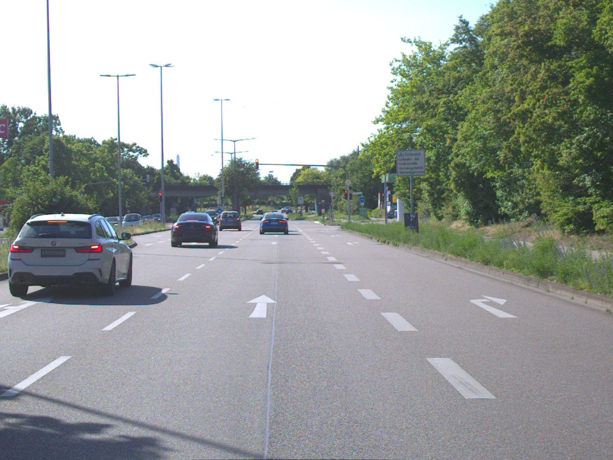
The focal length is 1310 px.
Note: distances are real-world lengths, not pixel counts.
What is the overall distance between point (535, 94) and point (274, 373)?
36419mm

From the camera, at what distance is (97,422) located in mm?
9609

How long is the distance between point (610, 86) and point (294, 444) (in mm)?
29656

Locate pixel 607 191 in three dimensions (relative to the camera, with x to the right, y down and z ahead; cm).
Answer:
(943, -120, 4119)

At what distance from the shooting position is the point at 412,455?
829cm

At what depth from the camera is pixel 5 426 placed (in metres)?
9.47

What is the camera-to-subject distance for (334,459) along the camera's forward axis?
819 cm

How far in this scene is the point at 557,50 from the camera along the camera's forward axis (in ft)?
134

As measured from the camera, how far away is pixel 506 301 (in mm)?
22136

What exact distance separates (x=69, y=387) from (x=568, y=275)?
1445 centimetres

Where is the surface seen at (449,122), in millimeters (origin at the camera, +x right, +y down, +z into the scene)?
(7525, -5630, 69254)

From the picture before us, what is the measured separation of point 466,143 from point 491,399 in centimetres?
5526

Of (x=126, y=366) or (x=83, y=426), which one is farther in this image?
(x=126, y=366)

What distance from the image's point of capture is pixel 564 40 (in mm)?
38856

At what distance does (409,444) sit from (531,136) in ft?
128

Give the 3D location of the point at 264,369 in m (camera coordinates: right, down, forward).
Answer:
(-0.40, 1.35, 12.75)

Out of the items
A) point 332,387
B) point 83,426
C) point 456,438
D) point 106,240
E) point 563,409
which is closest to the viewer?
point 456,438

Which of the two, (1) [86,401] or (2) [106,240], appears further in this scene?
(2) [106,240]

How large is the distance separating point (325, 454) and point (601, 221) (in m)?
36.6

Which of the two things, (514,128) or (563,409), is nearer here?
(563,409)

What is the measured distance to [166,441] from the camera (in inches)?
346

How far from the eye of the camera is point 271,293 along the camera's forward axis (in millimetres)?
24286

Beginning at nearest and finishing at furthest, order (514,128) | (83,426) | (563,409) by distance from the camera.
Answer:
(83,426) → (563,409) → (514,128)
